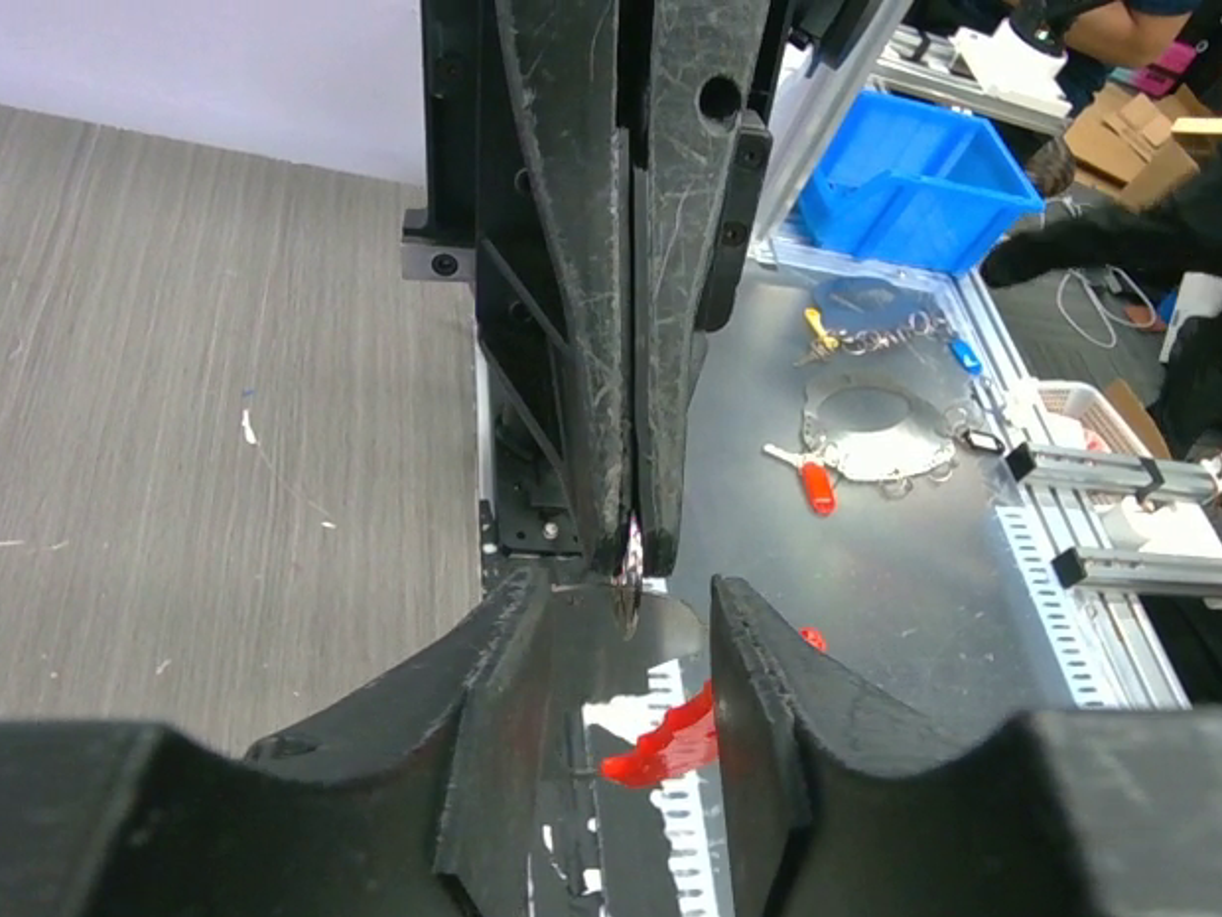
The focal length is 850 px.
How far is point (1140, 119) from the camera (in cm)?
381.2
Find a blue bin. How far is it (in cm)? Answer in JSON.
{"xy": [915, 192], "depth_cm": 85.0}
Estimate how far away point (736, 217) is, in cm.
18.9
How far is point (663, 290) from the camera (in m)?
0.14
